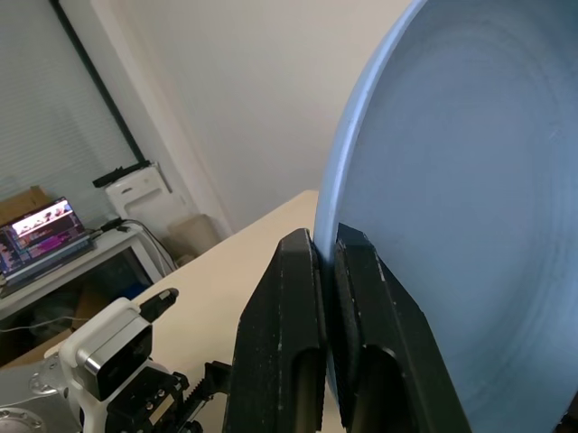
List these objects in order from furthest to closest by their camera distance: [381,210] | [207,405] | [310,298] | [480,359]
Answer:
[207,405] → [480,359] → [381,210] → [310,298]

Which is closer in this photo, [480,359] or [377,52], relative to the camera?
[377,52]

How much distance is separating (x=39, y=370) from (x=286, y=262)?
278 millimetres

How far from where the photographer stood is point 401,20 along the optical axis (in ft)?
0.277

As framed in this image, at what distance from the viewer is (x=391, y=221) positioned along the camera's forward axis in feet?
0.384

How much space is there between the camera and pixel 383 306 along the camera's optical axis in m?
0.066

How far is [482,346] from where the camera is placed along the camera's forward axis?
16.0 centimetres

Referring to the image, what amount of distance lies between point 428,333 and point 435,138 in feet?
0.275

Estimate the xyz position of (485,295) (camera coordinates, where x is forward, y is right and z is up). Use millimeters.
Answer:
(160, 91, -36)

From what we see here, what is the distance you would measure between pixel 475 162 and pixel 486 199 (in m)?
0.019

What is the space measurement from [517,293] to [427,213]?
83 mm

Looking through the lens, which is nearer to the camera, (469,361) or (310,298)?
(310,298)

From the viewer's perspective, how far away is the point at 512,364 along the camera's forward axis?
0.535ft

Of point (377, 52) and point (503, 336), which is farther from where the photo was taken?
point (503, 336)

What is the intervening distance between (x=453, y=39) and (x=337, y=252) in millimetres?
89

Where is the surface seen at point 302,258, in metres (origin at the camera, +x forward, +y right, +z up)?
(0.073, 0.004, -0.009)

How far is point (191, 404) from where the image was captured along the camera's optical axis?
0.860 ft

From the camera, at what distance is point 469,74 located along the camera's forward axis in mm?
129

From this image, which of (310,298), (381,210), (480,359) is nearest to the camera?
(310,298)

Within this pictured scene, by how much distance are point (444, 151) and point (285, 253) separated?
8.7cm

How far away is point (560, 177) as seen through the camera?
6.71 inches

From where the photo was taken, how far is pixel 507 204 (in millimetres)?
159

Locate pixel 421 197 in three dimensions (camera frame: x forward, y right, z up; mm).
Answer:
(125, 48, 7)
